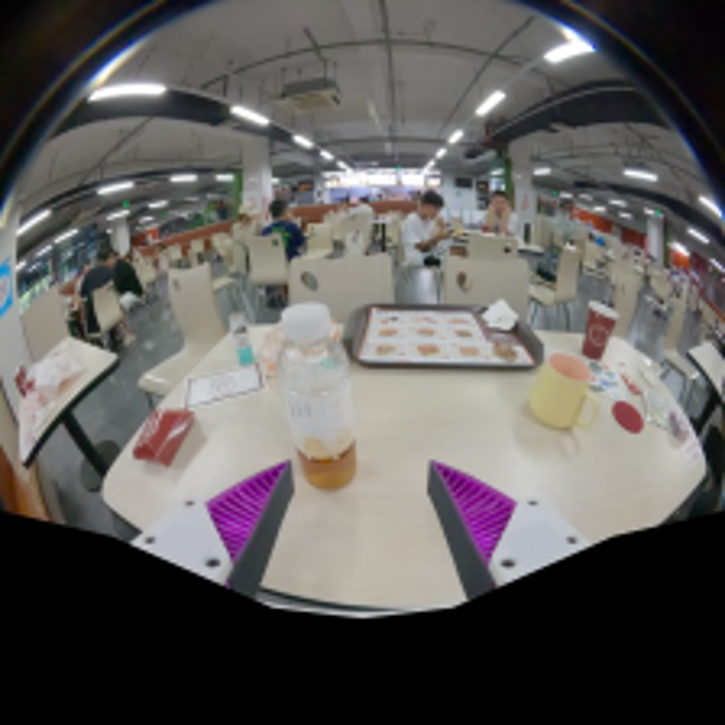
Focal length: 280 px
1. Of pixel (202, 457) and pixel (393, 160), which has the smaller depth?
Pixel (202, 457), I think.
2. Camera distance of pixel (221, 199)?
The depth is 6.4 m.
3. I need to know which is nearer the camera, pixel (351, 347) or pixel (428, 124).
Pixel (351, 347), I think.
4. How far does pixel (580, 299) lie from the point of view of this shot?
Looks like 3.4 m.
